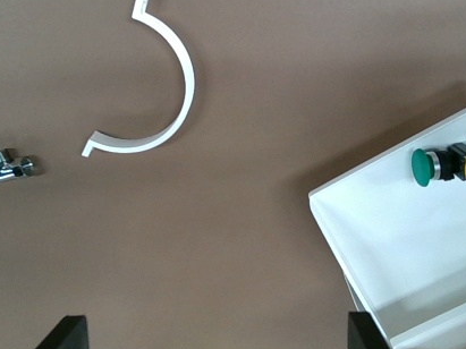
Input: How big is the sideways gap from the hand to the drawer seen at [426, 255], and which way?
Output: right by 209 mm
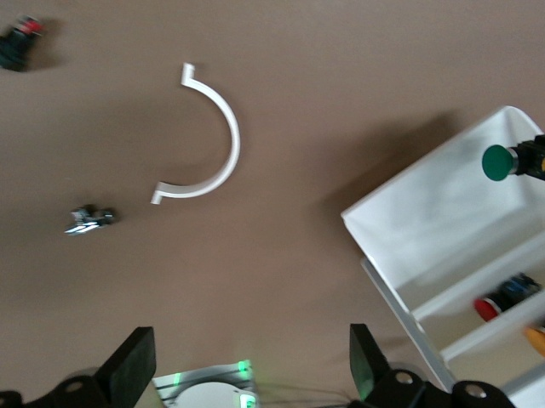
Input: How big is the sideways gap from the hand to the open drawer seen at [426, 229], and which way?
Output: right by 229 mm
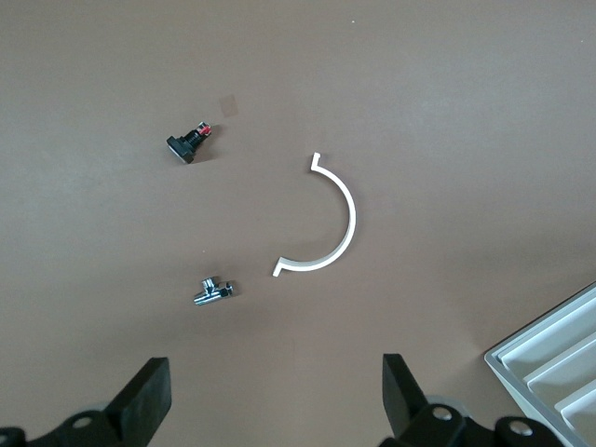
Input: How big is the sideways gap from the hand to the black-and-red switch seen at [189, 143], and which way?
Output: left by 149 mm
